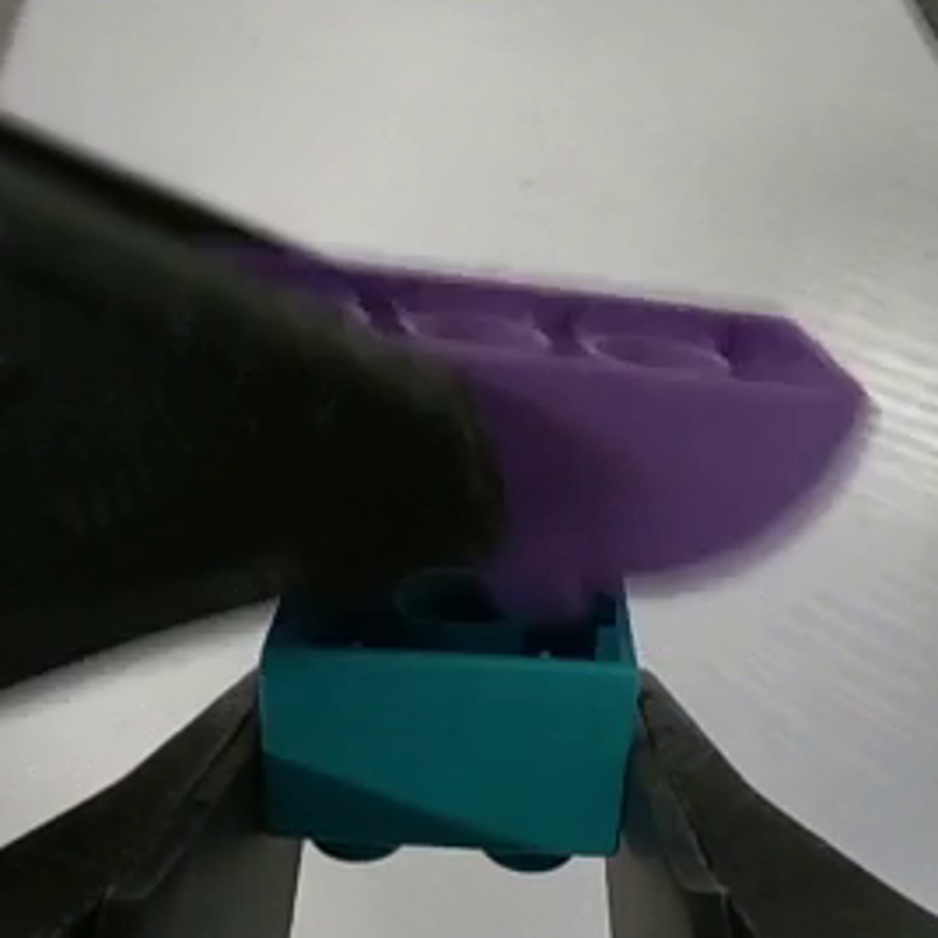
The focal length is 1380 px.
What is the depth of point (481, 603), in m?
0.12
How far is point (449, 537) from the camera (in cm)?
10.4
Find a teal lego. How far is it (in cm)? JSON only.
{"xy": [425, 719], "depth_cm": 11.7}
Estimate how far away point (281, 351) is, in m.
0.10
